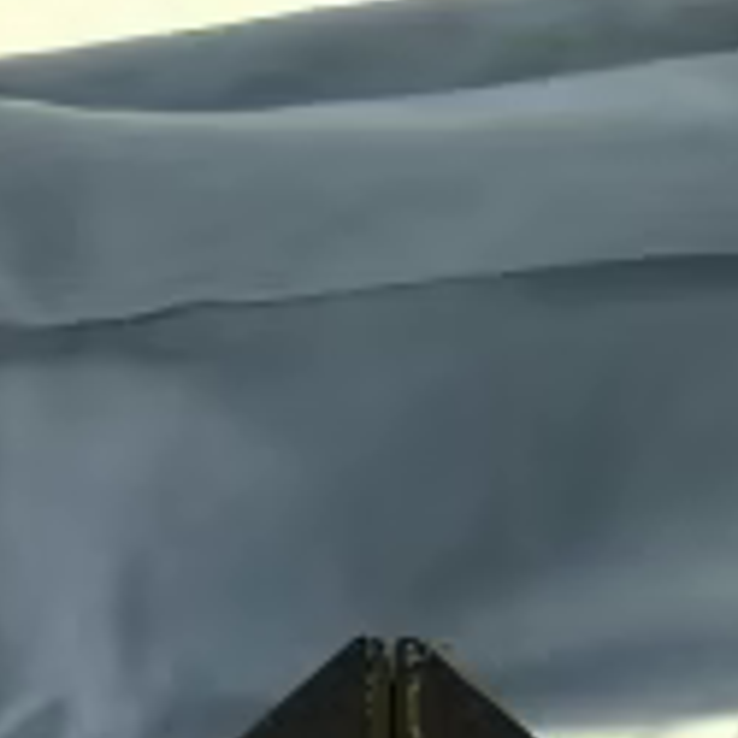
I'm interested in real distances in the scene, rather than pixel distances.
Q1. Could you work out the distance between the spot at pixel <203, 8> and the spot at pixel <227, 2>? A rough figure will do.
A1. 7 mm

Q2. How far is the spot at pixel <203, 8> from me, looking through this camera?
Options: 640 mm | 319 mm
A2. 319 mm

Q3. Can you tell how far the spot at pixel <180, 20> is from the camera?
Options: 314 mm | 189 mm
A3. 314 mm

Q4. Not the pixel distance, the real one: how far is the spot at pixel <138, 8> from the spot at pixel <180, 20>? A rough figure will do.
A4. 11 mm

